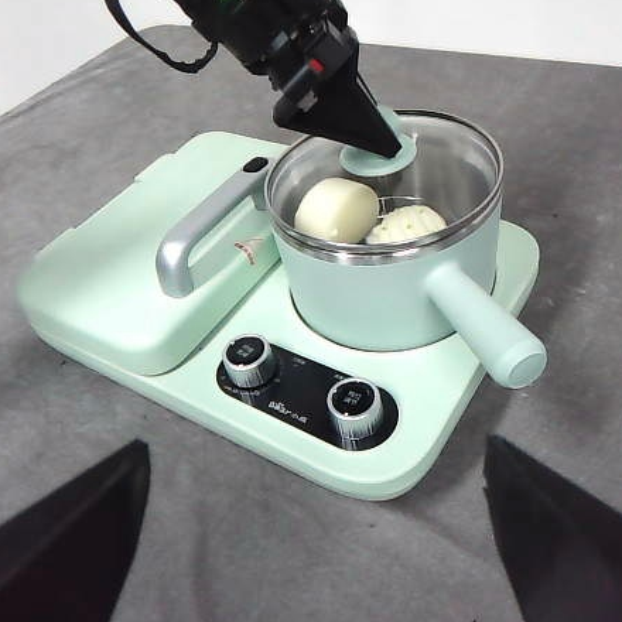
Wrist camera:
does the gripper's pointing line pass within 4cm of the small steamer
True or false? False
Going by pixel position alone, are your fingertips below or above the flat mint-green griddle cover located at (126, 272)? Below
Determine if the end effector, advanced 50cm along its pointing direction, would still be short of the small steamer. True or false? False
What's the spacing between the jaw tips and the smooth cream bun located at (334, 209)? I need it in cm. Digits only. 33.2
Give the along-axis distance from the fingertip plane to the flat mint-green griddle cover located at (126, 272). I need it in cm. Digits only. 35.8
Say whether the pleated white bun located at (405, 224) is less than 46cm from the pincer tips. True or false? True
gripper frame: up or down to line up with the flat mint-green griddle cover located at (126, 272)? down
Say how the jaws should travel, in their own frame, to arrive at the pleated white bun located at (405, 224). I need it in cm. 6.0 to the right, then 2.9 down, then 30.7 forward
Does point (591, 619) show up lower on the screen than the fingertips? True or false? True
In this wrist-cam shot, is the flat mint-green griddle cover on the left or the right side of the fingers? left
